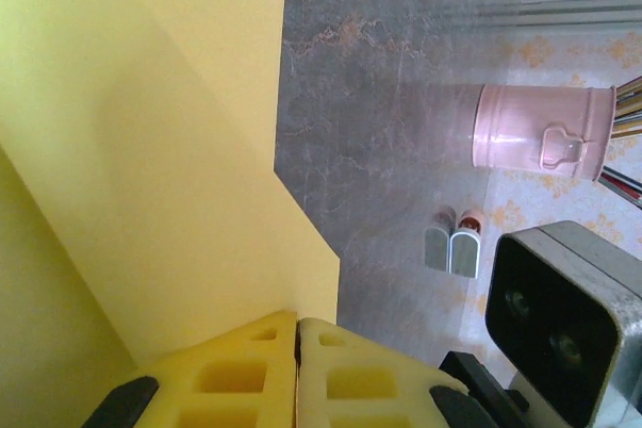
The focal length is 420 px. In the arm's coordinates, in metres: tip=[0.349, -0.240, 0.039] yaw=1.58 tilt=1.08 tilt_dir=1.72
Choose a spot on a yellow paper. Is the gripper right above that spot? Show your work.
Yellow paper: pixel (188, 242)
Where the gripper would land: (211, 310)
Error right in the picture ≈ -0.019 m
Error up in the picture ≈ 0.031 m
Picture right, in the arm's axes = (cos(yaw), sin(yaw)) = (cos(1.58), sin(1.58)) = (-0.009, 1.000)
Picture up, in the arm's axes = (-sin(yaw), cos(yaw)) = (-1.000, -0.009)
Move = error right · picture right + error up · picture up = -0.019 · (-0.009, 1.000) + 0.031 · (-1.000, -0.009) = (-0.031, -0.019) m
New position = tip + move = (0.349, -0.240) + (-0.031, -0.019) = (0.318, -0.259) m
Distance to move = √((-0.031)² + (-0.019)²) = 0.036 m
Lined up (within 0.02 m)? 0.036 ≥ 0.02, so no
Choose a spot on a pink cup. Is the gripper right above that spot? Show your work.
Pink cup: pixel (548, 130)
Where the gripper would land: (211, 310)
Error right in the picture ≈ 0.387 m
Error up in the picture ≈ -0.017 m (measured in the arm's xy plane; from this camera angle, the point appears above the landing spot)
Picture right, in the arm's axes = (cos(yaw), sin(yaw)) = (cos(1.58), sin(1.58)) = (-0.009, 1.000)
Picture up, in the arm's axes = (-sin(yaw), cos(yaw)) = (-1.000, -0.009)
Move = error right · picture right + error up · picture up = 0.387 · (-0.009, 1.000) + (-0.017) · (-1.000, -0.009) = (0.014, 0.387) m
New position = tip + move = (0.349, -0.240) + (0.014, 0.387) = (0.363, 0.147) m
Distance to move = √(0.014² + 0.387²) = 0.387 m
Lined up (within 0.02 m)? 0.387 ≥ 0.02, so no
